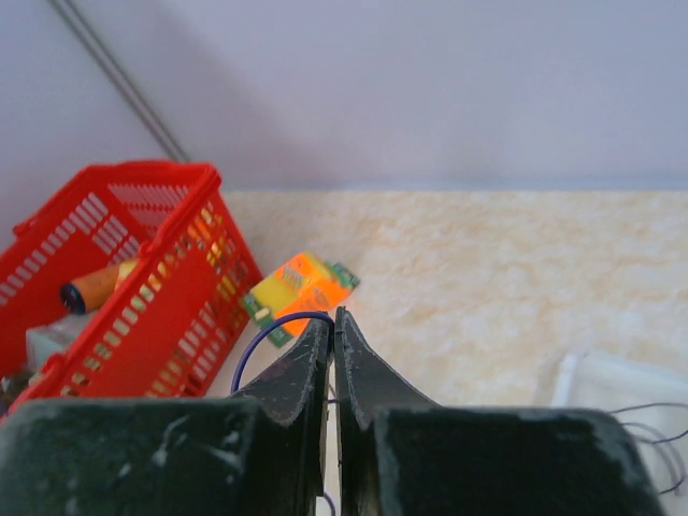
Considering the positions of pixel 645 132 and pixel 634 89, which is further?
pixel 645 132

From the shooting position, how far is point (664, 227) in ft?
1.788

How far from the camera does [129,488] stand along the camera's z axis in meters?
0.030

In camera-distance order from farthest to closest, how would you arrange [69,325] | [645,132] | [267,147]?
[267,147]
[69,325]
[645,132]

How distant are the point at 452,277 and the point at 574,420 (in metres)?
0.588

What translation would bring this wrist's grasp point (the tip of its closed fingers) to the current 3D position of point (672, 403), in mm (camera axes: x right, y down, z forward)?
(317, 115, 248)

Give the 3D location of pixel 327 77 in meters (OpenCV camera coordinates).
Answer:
(-0.026, -0.287, 0.655)

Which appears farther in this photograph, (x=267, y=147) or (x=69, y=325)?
(x=267, y=147)

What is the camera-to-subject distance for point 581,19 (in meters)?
0.473

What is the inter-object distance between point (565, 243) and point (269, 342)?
1.478ft

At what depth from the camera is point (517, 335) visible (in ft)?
1.698

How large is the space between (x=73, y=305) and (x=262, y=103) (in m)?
0.456

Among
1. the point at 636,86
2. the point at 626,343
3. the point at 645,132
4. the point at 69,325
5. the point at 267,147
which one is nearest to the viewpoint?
the point at 626,343

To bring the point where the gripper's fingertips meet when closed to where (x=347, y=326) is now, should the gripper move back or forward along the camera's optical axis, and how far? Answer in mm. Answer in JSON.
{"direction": "back", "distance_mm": 25}

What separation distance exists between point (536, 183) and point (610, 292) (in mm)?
221

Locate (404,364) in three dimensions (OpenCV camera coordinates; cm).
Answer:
(7.9, 13.4, 54.6)

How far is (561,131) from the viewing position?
58.5 centimetres

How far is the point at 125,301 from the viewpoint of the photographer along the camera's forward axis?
45.5cm

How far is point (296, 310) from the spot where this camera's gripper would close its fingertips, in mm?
453

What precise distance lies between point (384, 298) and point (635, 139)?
15.80 inches

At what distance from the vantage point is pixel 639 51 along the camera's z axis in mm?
477

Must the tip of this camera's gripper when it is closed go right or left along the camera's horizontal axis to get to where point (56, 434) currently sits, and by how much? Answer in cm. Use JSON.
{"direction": "left", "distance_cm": 1.8}

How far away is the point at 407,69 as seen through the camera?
23.46 inches

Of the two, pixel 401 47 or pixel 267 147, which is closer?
pixel 401 47

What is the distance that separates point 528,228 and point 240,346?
1.538ft

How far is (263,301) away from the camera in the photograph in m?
0.603

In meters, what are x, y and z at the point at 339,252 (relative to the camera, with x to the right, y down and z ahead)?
(-0.008, -0.016, 0.716)
